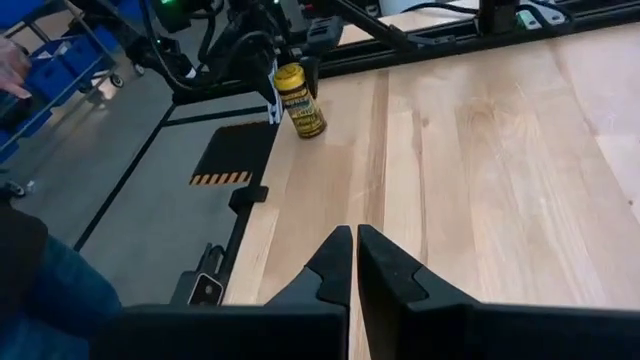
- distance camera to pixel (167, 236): 1.646 m
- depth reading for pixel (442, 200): 0.370 m
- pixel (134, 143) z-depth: 2.337 m
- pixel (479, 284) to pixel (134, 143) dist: 2.561 m
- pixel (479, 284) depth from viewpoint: 0.303 m
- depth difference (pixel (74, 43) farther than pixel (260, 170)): 2.259 m
